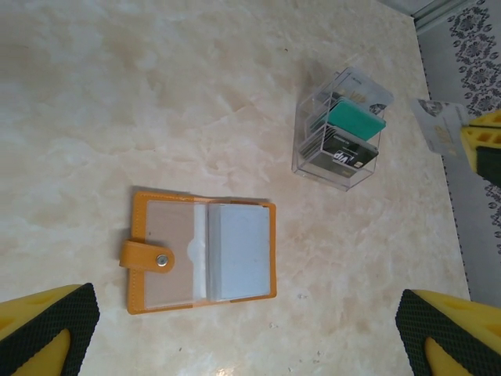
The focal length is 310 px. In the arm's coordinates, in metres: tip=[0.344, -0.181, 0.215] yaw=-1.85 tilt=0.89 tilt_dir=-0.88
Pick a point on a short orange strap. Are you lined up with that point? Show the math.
Short orange strap: at (139, 256)
Spot straight below the gripper: (107, 278)
Gap right in the picture ≈ 0.021 m
Gap up in the picture ≈ 0.018 m
Picture right, in the arm's axes = (cos(yaw), sin(yaw)) = (cos(-1.85), sin(-1.85)) = (-0.276, -0.961)
Picture up, in the arm's axes = (-sin(yaw), cos(yaw)) = (0.961, -0.276)
Move = gap right * picture right + gap up * picture up = 0.021 * (-0.276, -0.961) + 0.018 * (0.961, -0.276) = (0.012, -0.025) m
New position = tip + move = (0.344, -0.181) + (0.012, -0.025) = (0.356, -0.206) m
Length of the move = sqrt(0.012^2 + (-0.025)^2) = 0.028 m
Lined up (within 0.02 m)? 0.028 >= 0.02, so no
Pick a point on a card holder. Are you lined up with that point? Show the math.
Card holder: at (196, 251)
Spot straight below the gripper: (107, 278)
Gap right in the picture ≈ 0.074 m
Gap up in the picture ≈ 0.025 m
Picture right, in the arm's axes = (cos(yaw), sin(yaw)) = (cos(-1.85), sin(-1.85)) = (-0.276, -0.961)
Picture up, in the arm's axes = (-sin(yaw), cos(yaw)) = (0.961, -0.276)
Move = gap right * picture right + gap up * picture up = 0.074 * (-0.276, -0.961) + 0.025 * (0.961, -0.276) = (0.004, -0.078) m
New position = tip + move = (0.344, -0.181) + (0.004, -0.078) = (0.348, -0.259) m
Length of the move = sqrt(0.004^2 + (-0.078)^2) = 0.078 m
Lined up (within 0.02 m)? 0.078 >= 0.02, so no
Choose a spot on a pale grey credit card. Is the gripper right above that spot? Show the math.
Pale grey credit card: at (441, 119)
Spot straight below the gripper: (107, 278)
Gap right in the picture ≈ 0.239 m
Gap up in the picture ≈ 0.145 m
Picture right, in the arm's axes = (cos(yaw), sin(yaw)) = (cos(-1.85), sin(-1.85)) = (-0.276, -0.961)
Picture up, in the arm's axes = (-sin(yaw), cos(yaw)) = (0.961, -0.276)
Move = gap right * picture right + gap up * picture up = 0.239 * (-0.276, -0.961) + 0.145 * (0.961, -0.276) = (0.073, -0.270) m
New position = tip + move = (0.344, -0.181) + (0.073, -0.270) = (0.417, -0.451) m
Length of the move = sqrt(0.073^2 + (-0.270)^2) = 0.280 m
Lined up (within 0.02 m)? 0.280 >= 0.02, so no
